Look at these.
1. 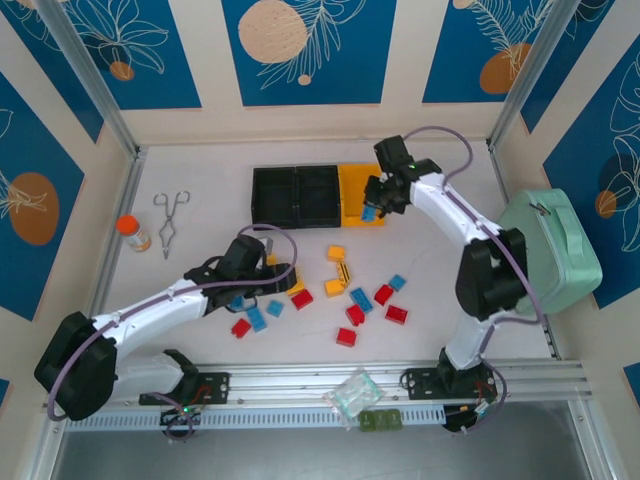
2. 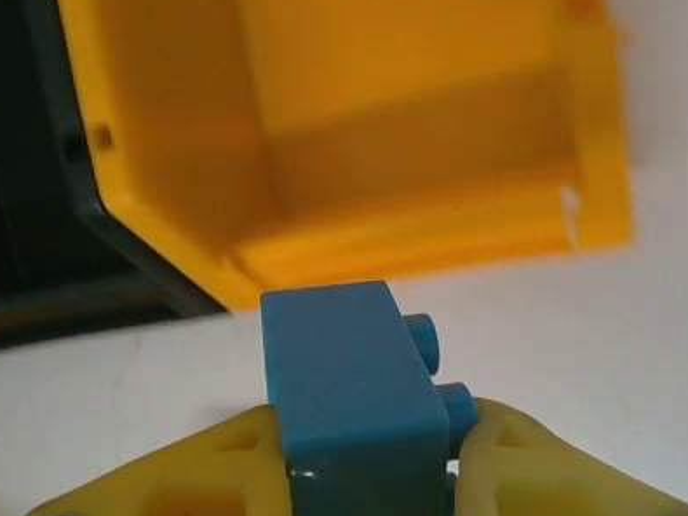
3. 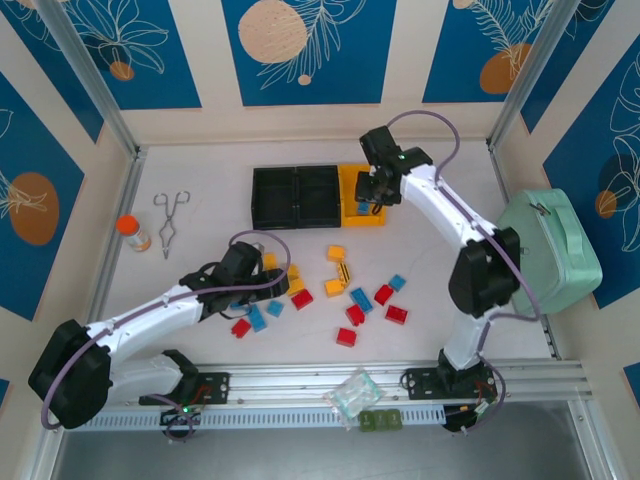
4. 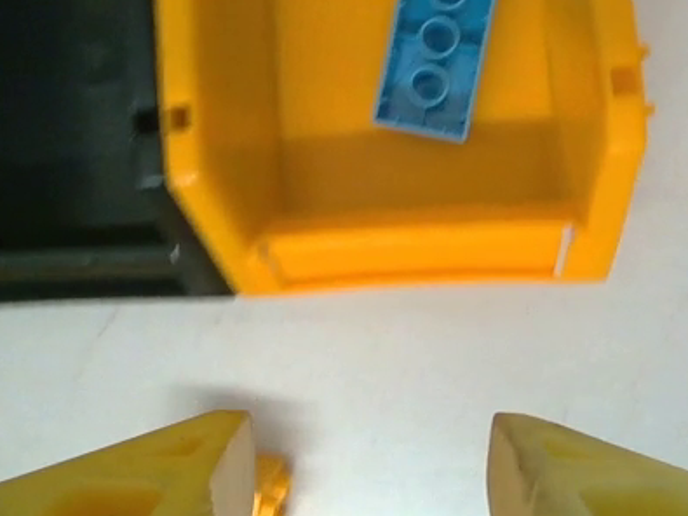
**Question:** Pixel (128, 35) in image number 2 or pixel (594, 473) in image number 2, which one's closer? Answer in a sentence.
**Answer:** Pixel (594, 473) in image number 2 is closest.

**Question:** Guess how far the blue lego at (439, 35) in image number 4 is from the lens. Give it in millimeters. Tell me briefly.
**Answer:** Looks like 220 millimetres.

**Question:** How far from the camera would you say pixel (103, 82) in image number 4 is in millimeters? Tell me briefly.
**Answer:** Looks like 263 millimetres.

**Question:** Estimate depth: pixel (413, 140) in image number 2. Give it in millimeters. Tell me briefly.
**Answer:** Depth: 218 millimetres.

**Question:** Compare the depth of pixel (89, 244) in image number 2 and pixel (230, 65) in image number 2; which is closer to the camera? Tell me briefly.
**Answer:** Looks like pixel (230, 65) in image number 2.

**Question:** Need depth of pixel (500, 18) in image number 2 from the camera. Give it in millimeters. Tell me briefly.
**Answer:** Around 201 millimetres.

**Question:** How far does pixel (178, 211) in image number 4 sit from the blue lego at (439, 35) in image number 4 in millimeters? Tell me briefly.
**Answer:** About 102 millimetres.

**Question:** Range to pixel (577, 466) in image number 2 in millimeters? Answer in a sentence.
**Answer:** I'd say 76 millimetres.

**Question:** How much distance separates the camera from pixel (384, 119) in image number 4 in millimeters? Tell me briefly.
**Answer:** Maybe 225 millimetres.

